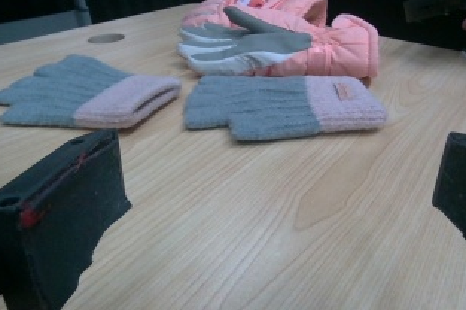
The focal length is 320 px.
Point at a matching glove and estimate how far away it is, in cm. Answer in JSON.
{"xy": [282, 46], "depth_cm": 31.6}
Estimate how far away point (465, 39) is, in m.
0.451
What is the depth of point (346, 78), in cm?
29.4
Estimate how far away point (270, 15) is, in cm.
35.4
